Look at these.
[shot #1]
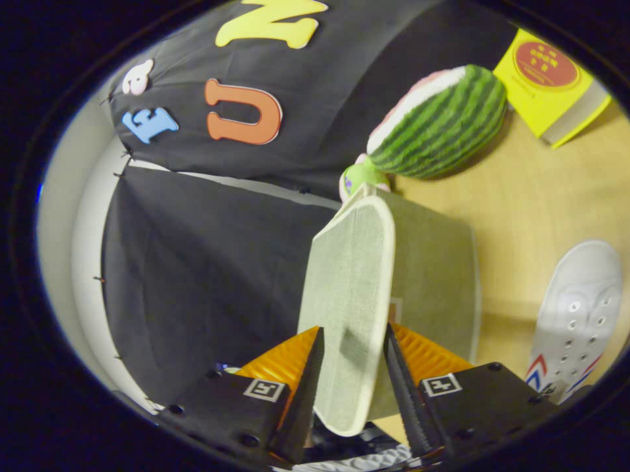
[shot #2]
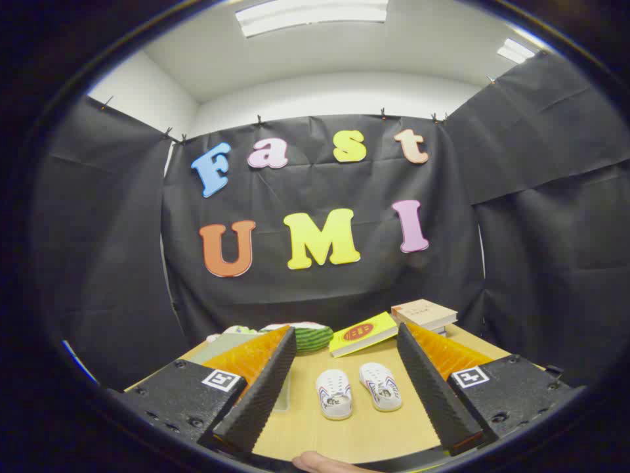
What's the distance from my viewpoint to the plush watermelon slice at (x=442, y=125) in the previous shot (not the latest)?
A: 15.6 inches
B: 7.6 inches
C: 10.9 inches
B: 7.6 inches
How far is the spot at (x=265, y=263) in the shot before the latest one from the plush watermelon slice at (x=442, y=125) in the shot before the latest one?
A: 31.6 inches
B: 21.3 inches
A: 31.6 inches
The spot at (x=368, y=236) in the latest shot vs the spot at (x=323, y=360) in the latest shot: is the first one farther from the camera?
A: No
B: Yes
B: Yes
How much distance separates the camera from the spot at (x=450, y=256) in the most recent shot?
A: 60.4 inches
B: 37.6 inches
B: 37.6 inches
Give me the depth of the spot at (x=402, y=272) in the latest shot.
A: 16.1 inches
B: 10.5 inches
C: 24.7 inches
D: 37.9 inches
D: 37.9 inches
